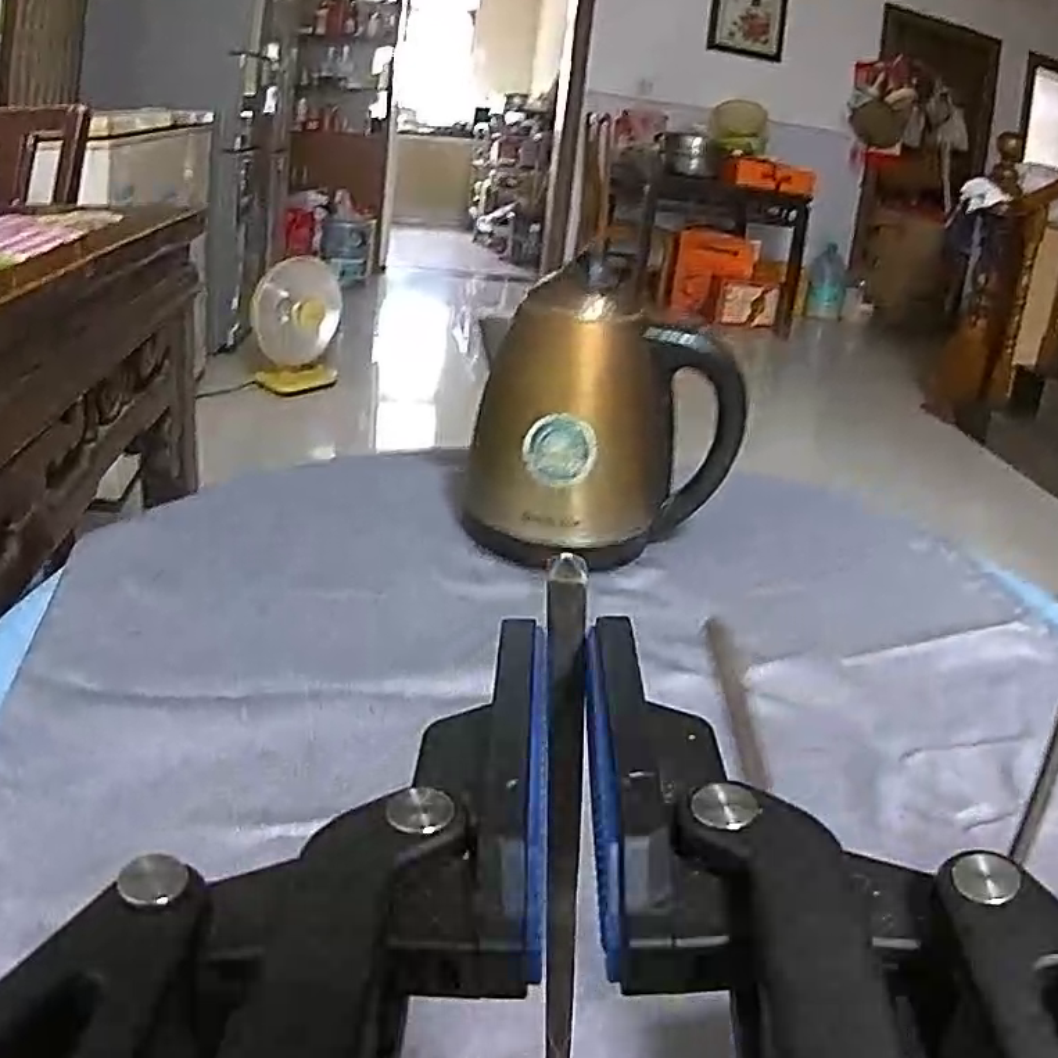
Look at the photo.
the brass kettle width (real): 20.2 centimeters.
